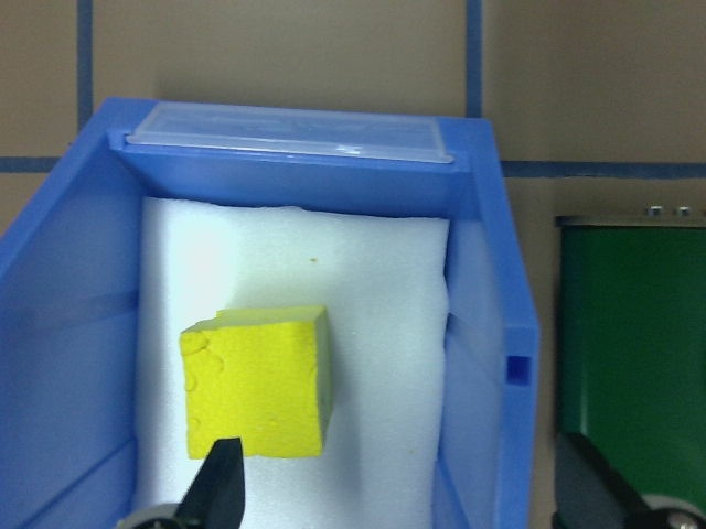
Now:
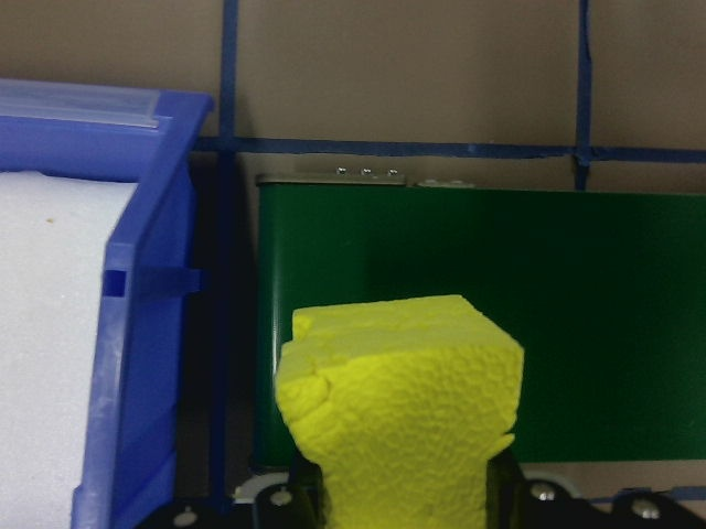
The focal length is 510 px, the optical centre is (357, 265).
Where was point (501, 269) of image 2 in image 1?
out of view
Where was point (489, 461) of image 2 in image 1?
on the gripper
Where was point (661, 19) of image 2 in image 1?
out of view
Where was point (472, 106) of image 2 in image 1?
out of view
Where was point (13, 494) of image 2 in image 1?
out of view
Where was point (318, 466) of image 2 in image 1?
moved
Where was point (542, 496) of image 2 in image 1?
on the gripper
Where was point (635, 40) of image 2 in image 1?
out of view
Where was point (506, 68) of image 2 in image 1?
out of view
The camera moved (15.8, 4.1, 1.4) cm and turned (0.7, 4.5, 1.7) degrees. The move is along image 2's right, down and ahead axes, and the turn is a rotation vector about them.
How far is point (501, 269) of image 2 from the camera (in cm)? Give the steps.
Match in image 1: out of view, so can't triangulate
Depth: about 24.5 cm
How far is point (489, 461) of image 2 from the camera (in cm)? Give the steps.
Match in image 1: it moves with the camera, so can't triangulate
Depth: about 13.3 cm
